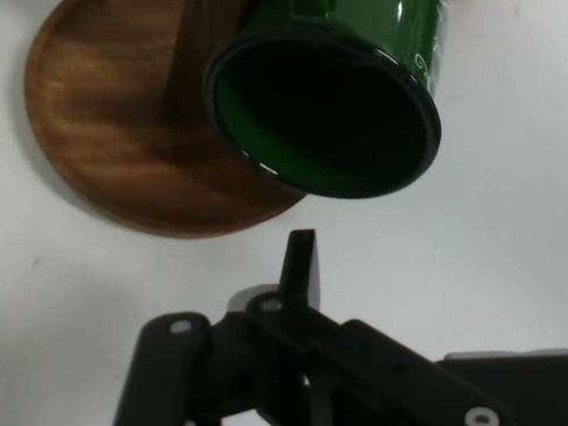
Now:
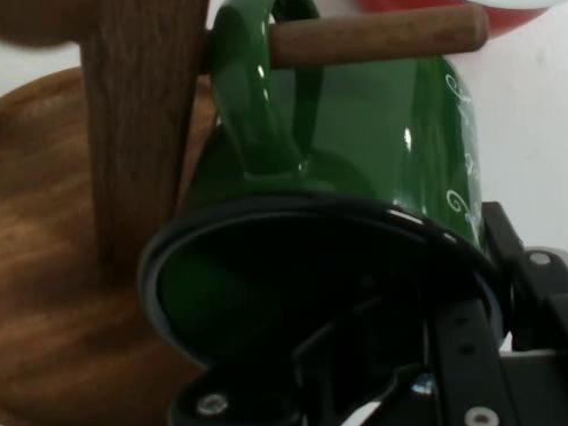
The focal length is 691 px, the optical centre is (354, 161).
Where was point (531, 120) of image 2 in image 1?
[502, 56]
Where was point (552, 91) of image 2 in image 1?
[522, 37]
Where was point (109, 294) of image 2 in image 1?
[169, 123]
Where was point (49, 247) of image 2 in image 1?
[127, 83]
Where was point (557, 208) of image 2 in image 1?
[513, 124]
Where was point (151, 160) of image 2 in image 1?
out of view
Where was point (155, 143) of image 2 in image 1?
out of view
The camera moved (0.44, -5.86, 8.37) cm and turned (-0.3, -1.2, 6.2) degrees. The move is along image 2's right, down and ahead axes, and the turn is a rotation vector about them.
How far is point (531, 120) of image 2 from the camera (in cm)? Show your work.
In image 1: (502, 56)
Lens distortion: small
Without the rotation = (502, 56) rotated by (0.3, 1.2, -6.2) degrees = (505, 36)
Parallax in y = 36 - 120 = -84 px
Pixels from centre = 36 - 161 = -125 px
Depth = (focal length * move down - pixels from centre * move ahead) / parallax = (691 * (-5.86) - (-125) * 8.37) / (-84) = (-4049.26 - (-1046.25)) / (-84) = -3003.01 / (-84) = 35.8 cm
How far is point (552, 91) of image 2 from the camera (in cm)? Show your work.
In image 1: (522, 37)
Lens distortion: small
Without the rotation = (522, 37) rotated by (0.3, 1.2, -6.2) degrees = (523, 14)
Parallax in y = 14 - 91 = -77 px
Pixels from centre = 14 - 161 = -147 px
Depth = (focal length * move down - pixels from centre * move ahead) / parallax = (691 * (-5.86) - (-147) * 8.37) / (-77) = (-4049.26 - (-1230.39)) / (-77) = -2818.87 / (-77) = 36.6 cm
